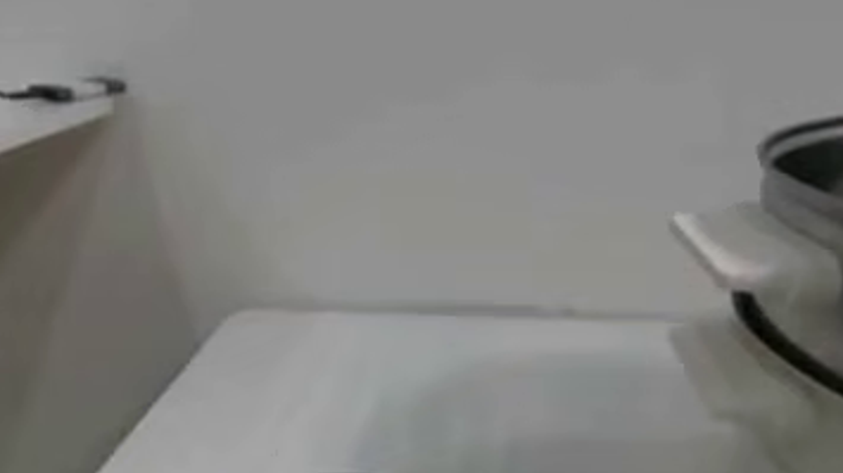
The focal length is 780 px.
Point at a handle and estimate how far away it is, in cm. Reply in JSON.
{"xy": [751, 253], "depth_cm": 31.1}
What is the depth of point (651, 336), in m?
0.680
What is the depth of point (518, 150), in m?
0.681
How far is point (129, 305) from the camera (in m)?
0.806
